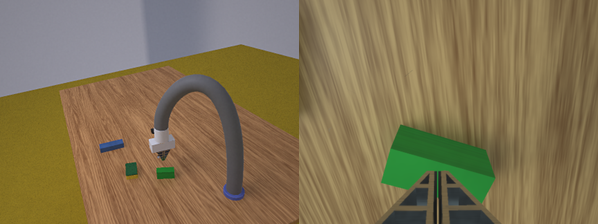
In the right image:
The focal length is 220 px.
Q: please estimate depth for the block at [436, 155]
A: around 17.6 centimetres
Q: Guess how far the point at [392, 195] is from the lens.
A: around 23.4 centimetres
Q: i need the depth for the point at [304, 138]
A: around 20.6 centimetres
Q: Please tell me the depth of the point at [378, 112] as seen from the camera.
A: around 19.8 centimetres
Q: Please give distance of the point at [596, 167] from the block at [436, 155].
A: around 17.1 centimetres
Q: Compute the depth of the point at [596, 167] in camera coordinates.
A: around 22.7 centimetres
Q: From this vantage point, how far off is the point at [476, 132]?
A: around 20.8 centimetres
